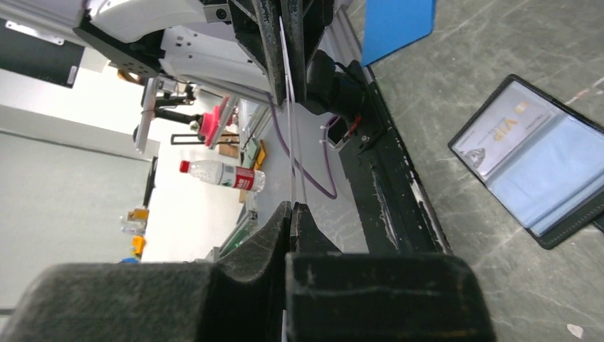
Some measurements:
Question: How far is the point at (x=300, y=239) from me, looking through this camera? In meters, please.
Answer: Approximately 0.094m.

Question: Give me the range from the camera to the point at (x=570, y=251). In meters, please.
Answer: Its depth is about 0.263m.

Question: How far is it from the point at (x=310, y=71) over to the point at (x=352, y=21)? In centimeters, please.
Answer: Estimated: 26.6cm.

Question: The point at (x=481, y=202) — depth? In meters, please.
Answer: Approximately 0.338m.

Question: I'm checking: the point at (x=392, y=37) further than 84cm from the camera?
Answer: Nope.

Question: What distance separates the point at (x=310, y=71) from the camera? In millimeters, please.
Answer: About 475mm.

